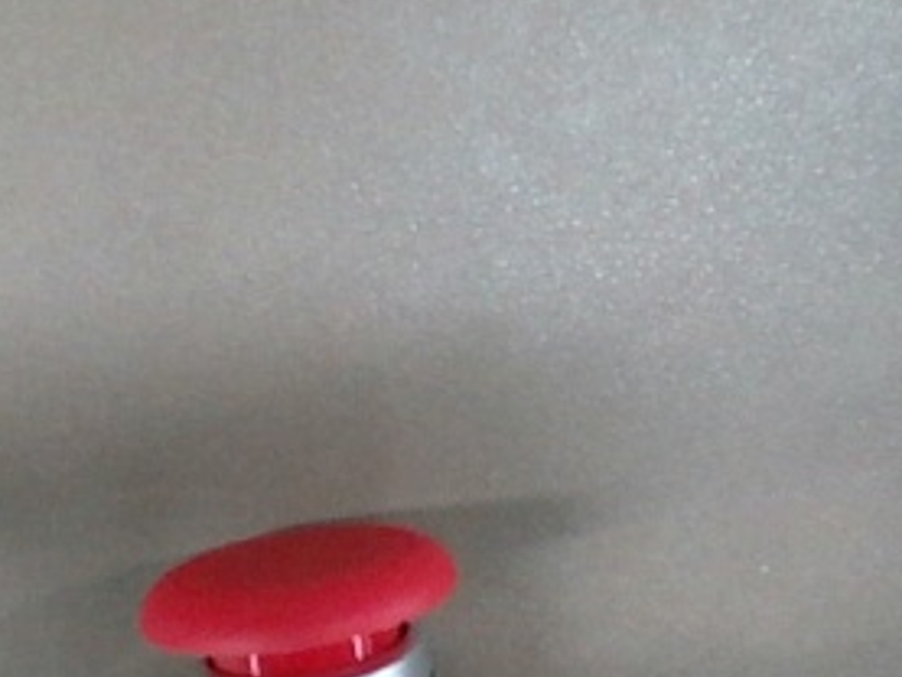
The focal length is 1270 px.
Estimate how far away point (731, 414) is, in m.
0.173
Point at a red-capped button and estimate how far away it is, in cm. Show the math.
Position in the image: (297, 607)
Opposite edges: (144, 605), (437, 605)
Apparent size = 437 − 144 = 293 px
True size ≈ 3.5 cm
Distance from the camera = focal length × true size / apparent size = 1270 × 3.5 / 293 = 15.2 cm
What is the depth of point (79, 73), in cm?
16.3
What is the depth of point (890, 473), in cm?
17.6
